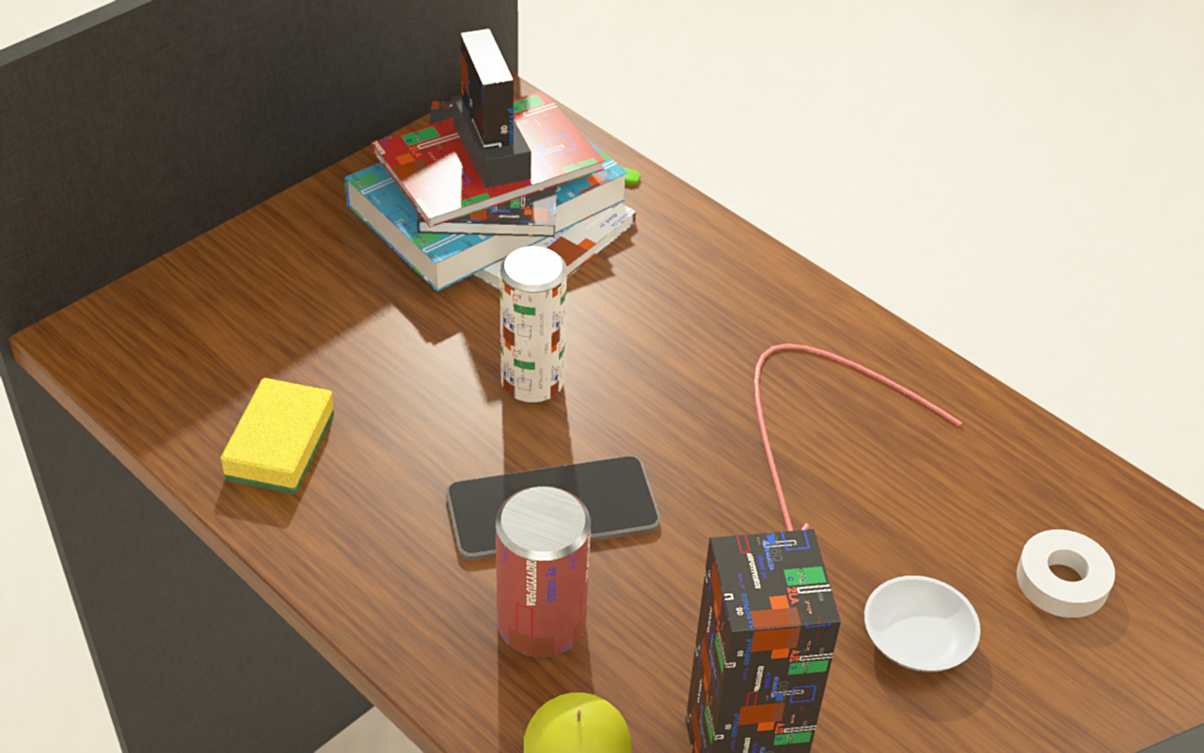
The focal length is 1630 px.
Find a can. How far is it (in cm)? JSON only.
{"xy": [542, 570], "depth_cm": 111.3}
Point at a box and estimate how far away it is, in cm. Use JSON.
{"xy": [761, 645], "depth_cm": 97.6}
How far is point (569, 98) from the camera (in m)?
3.230
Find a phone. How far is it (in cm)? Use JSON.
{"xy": [593, 482], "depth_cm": 130.0}
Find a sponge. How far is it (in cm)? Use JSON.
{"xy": [277, 436], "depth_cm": 129.7}
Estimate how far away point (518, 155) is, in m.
1.441
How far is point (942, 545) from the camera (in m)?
1.278
